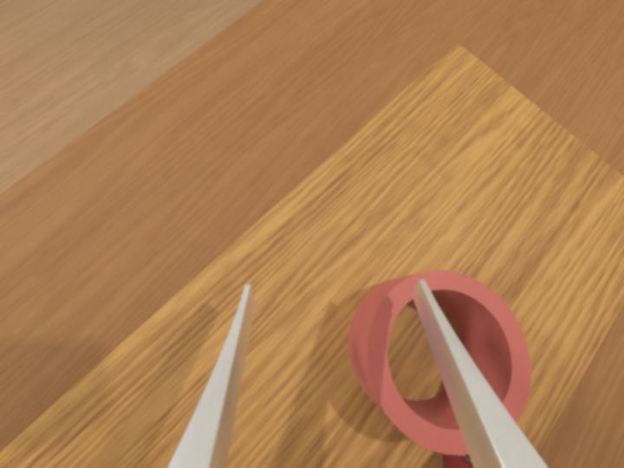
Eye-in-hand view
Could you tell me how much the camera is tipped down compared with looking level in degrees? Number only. 75
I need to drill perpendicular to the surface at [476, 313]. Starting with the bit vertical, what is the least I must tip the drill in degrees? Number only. 90
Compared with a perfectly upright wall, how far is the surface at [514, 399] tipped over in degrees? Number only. 90
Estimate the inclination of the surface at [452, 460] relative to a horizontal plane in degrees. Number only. 90
